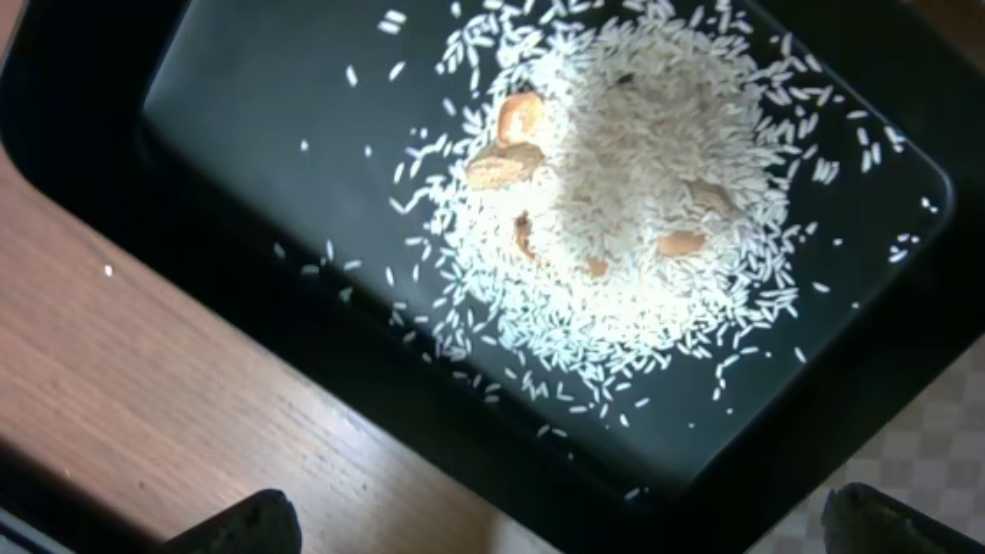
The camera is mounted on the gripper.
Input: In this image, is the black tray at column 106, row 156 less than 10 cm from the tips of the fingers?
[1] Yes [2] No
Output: 2
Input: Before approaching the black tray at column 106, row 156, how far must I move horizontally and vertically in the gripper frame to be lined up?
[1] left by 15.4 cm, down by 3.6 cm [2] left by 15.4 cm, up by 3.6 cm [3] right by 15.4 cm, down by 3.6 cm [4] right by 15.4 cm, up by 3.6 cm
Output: 2
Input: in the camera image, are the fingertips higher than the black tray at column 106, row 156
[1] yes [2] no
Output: 2
